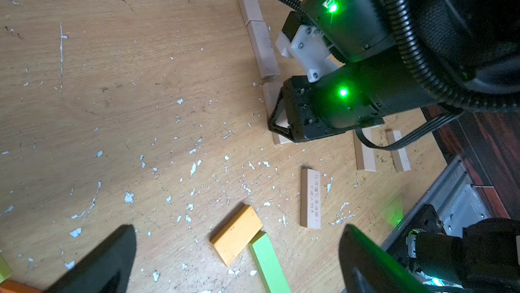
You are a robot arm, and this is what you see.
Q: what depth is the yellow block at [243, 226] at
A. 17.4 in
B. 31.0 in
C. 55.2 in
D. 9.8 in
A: D
